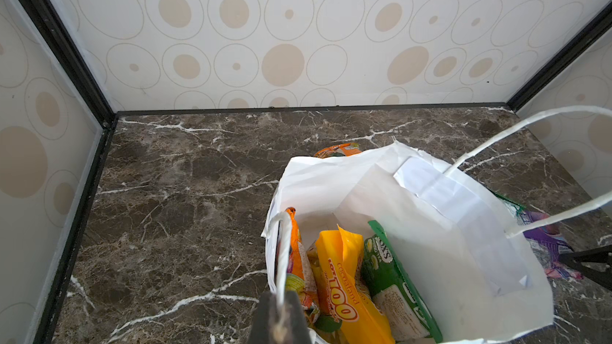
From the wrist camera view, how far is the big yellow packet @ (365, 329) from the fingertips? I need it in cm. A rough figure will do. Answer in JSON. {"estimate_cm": 21}
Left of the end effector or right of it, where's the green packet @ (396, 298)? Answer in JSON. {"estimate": "right"}
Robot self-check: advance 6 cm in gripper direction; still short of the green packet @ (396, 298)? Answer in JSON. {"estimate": true}
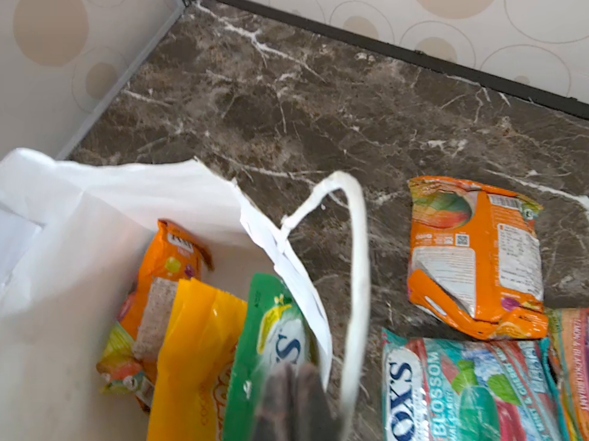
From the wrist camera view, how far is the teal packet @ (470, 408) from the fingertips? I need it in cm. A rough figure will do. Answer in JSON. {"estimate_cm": 31}
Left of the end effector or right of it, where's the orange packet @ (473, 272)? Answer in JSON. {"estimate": "right"}
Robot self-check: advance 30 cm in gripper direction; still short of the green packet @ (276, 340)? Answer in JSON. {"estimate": false}
